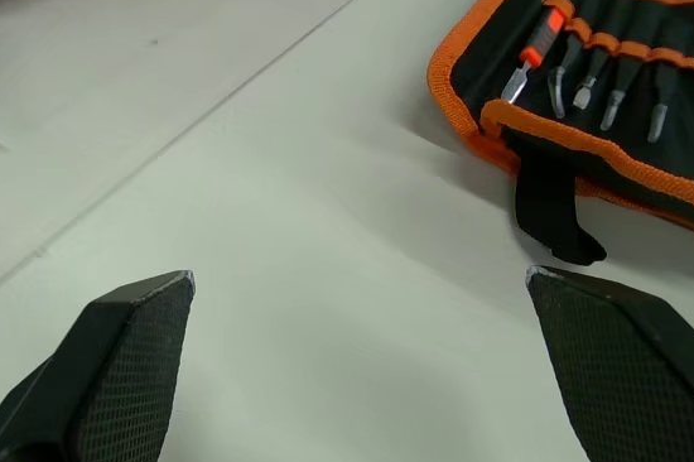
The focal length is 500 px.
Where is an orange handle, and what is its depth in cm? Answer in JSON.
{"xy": [533, 52], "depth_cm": 20.9}
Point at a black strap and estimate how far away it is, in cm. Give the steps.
Position in the image: (550, 210)
Edge pixels: (518, 225), (574, 202)
Span in the image = √((574 - 518)² + (225 - 202)²) = 61 px
Real span ≈ 2.3 cm
Distance = focal length × real span / span in the image = 500 × 2.3 / 61 = 18.9 cm
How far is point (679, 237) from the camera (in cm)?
17.7
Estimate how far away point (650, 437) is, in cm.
6.5
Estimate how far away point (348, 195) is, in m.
0.190
